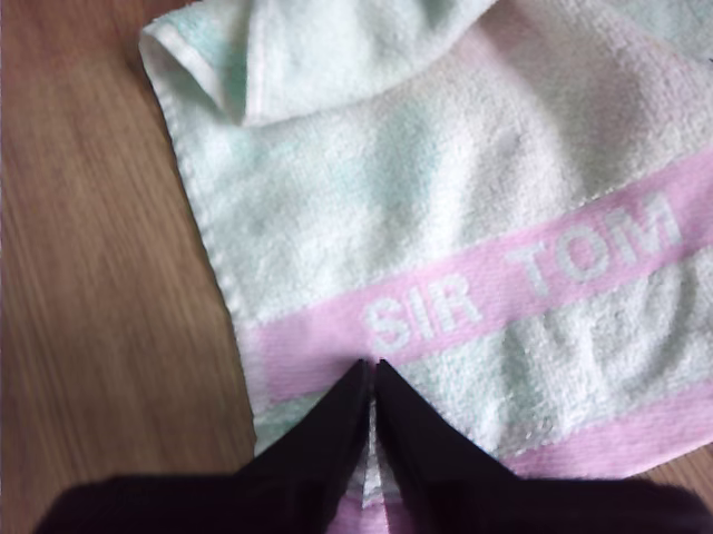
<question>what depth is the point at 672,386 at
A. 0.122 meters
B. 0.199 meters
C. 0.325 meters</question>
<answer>A</answer>
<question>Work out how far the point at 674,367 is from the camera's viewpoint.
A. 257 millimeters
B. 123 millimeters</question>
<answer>B</answer>
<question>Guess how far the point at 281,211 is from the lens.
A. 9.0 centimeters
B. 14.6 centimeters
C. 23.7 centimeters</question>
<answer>B</answer>
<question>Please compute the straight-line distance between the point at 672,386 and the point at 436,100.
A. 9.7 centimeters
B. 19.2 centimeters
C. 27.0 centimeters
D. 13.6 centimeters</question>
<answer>A</answer>
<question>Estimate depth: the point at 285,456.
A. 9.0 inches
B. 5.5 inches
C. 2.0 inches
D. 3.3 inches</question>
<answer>D</answer>
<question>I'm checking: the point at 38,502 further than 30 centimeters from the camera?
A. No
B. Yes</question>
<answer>A</answer>
